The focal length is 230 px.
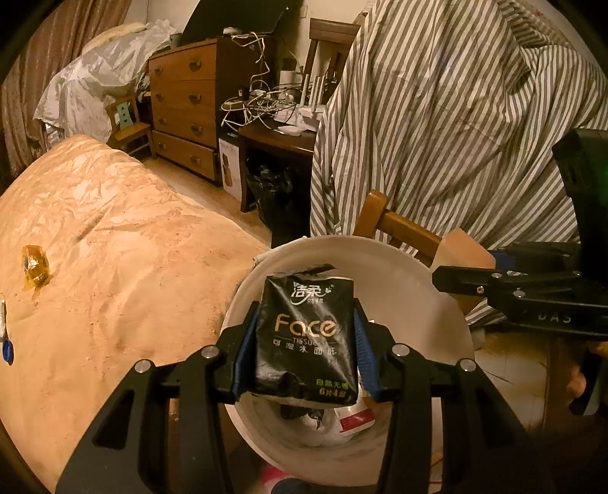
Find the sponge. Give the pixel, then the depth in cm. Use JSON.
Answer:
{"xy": [462, 253], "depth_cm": 14.5}

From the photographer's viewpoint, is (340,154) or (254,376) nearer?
(254,376)

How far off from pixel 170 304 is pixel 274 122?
0.831m

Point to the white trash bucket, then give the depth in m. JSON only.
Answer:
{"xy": [399, 274], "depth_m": 0.271}

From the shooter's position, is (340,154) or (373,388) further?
(340,154)

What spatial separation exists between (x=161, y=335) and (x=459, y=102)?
28.35 inches

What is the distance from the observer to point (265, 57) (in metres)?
0.802

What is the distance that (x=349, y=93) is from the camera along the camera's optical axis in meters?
0.548

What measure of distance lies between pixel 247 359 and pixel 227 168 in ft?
3.791

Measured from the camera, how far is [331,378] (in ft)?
0.263

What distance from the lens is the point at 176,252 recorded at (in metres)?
0.242

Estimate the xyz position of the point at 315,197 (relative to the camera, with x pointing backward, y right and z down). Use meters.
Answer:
(-0.719, 0.029, -0.167)

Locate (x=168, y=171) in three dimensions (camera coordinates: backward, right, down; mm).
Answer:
(-1280, -912, -523)

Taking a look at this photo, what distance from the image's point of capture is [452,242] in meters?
0.152

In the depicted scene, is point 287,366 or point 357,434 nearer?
point 287,366

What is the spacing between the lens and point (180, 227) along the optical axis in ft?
0.877

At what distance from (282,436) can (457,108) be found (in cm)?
74.2

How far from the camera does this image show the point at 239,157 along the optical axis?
35.32 inches

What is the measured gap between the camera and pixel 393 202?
2.031ft
